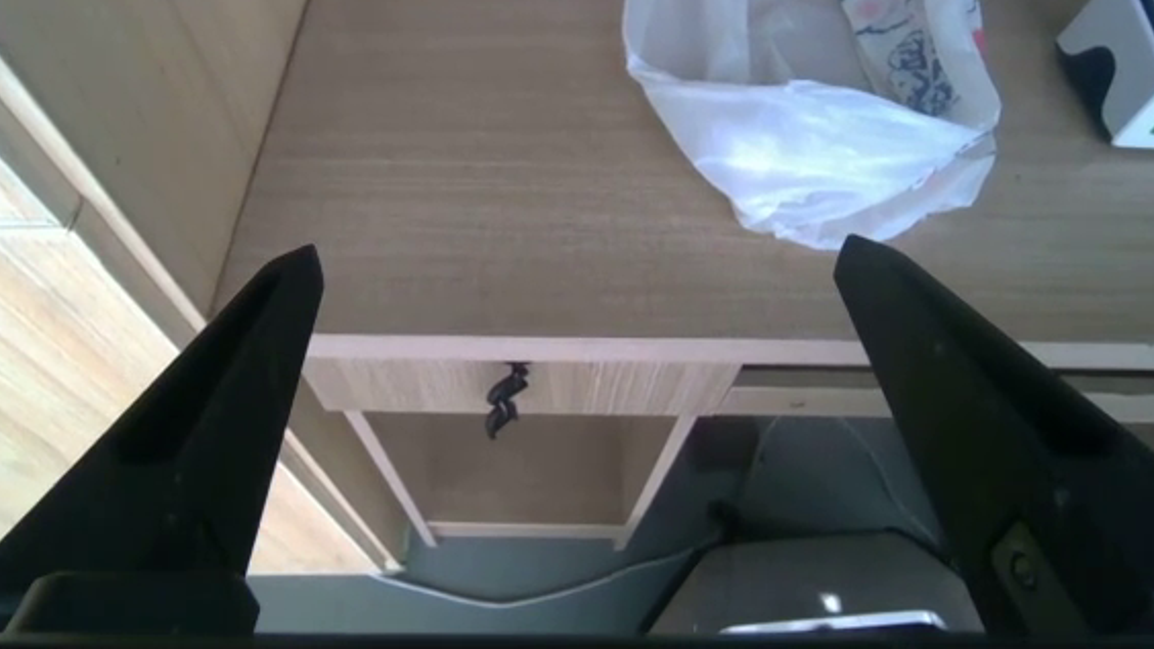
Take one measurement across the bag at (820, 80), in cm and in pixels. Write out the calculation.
Real size ≈ 20.9 cm
Edges: (635, 80), (991, 80)
Apparent size = 991 − 635 = 356 px
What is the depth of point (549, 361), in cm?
40.1
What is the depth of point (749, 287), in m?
0.40
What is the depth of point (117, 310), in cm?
34.6
